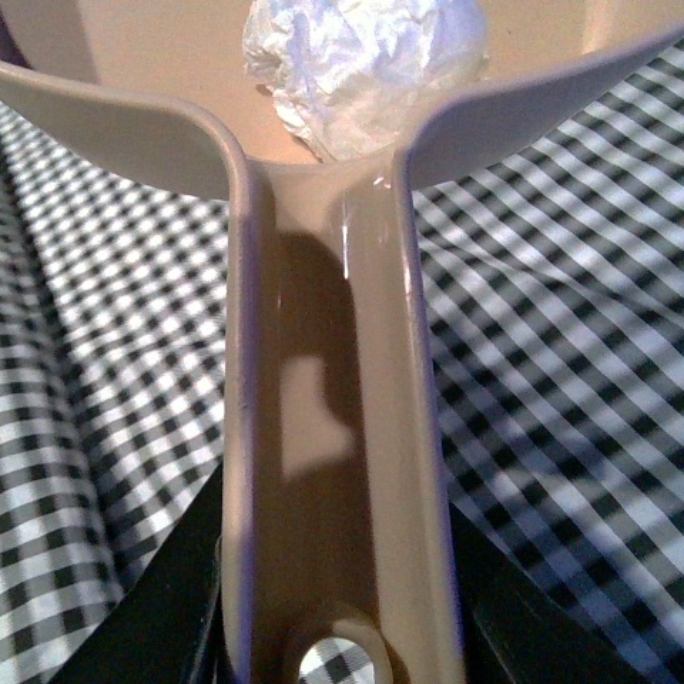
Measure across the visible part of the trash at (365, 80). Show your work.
Actual size ≈ 5.8 cm
Endpoints: (255, 80), (466, 80)
Apparent size = 466 − 255 = 211 px
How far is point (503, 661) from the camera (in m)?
0.066
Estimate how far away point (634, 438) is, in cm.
26.0
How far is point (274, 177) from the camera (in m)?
0.105
